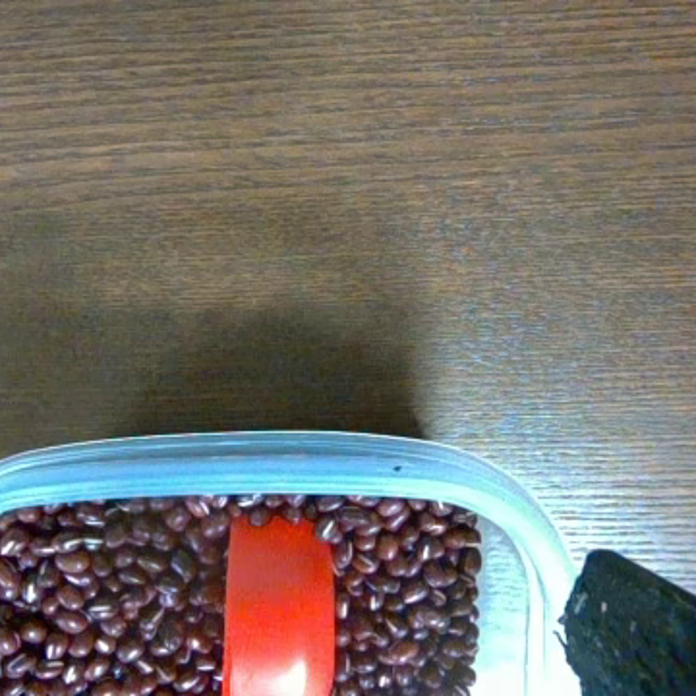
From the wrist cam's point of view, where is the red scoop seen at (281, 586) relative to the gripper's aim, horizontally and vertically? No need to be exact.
0 cm to the right and 5 cm down

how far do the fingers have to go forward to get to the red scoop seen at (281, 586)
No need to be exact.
about 5 cm

